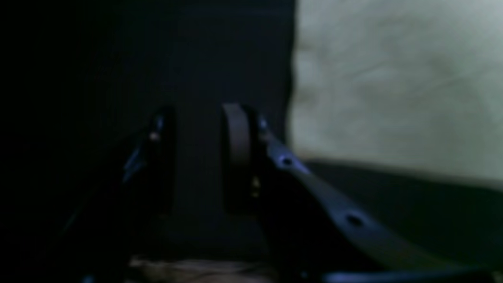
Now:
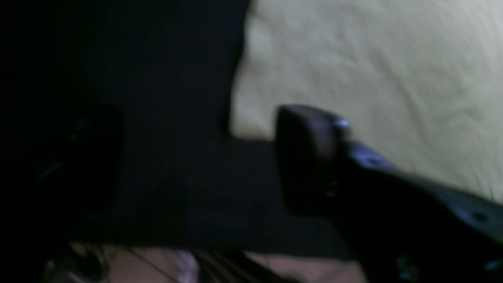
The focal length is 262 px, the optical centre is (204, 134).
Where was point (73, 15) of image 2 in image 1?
[152, 75]
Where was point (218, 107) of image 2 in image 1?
[275, 134]
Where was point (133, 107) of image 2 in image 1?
[204, 142]
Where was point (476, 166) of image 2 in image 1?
out of view
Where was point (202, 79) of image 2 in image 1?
[258, 111]
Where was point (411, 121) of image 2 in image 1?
[480, 123]
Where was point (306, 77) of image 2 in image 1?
[355, 95]
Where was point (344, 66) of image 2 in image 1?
[395, 78]
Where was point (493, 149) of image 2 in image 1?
out of view
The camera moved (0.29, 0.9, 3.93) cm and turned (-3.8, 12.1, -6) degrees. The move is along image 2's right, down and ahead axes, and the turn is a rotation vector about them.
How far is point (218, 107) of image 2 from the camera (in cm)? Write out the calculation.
Same point in image 1: (275, 134)
Lens distortion: small
With the camera's turn undone = (275, 134) rotated by (3.8, -12.1, 6) degrees = (219, 121)
Parallax in y = 121 − 107 = 14 px
Pixels from centre = 121 − 134 = -13 px
Depth = (focal length × move down − pixels from centre × move ahead) ÷ parallax = (262 × 0.9 − (-13) × 3.93) ÷ 14 = (235.8 − (-51.09)) ÷ 14 = 286.89 ÷ 14 = 20.5 cm
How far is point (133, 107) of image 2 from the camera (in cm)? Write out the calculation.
Same point in image 1: (204, 142)
Lens distortion: small
With the camera's turn undone = (204, 142) rotated by (3.8, -12.1, 6) degrees = (148, 122)
Parallax in x = 148 − 133 = 15 px
Pixels from centre = 148 − 204 = -56 px
Depth = (focal length × move right − pixels from centre × move ahead) ÷ parallax = (262 × 0.29 − (-56) × 3.93) ÷ 15 = (75.98 − (-220.08)) ÷ 15 = 296.06 ÷ 15 = 19.7 cm
